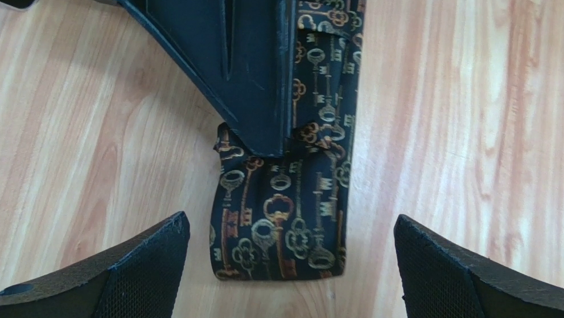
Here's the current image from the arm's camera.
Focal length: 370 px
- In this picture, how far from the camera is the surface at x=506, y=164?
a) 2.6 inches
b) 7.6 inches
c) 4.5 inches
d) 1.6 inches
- b
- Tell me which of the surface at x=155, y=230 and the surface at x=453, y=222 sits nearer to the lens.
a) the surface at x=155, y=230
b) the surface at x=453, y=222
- a
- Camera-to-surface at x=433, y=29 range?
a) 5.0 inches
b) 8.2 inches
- b
